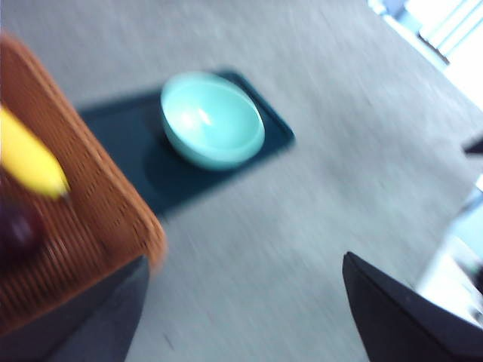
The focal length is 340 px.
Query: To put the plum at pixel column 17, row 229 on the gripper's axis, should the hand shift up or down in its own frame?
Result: down
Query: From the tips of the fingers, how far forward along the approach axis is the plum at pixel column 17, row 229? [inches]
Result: 4.4
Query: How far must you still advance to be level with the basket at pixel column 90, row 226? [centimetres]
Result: 17.9
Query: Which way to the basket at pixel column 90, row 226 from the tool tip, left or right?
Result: left
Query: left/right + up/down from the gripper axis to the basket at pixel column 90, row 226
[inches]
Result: 5.7 left and 3.2 down
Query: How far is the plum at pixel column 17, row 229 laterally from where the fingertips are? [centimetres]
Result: 16.4 left
